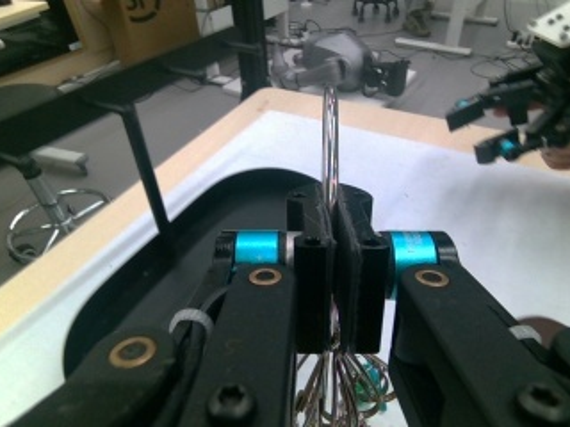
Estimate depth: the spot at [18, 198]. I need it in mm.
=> 1488 millimeters
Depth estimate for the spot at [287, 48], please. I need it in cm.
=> 240.9 centimeters
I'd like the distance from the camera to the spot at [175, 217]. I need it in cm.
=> 38.7 centimeters
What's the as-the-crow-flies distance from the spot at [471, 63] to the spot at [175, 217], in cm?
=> 249.1 centimeters
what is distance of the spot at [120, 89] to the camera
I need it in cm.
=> 26.1 centimeters
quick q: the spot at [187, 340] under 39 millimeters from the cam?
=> No
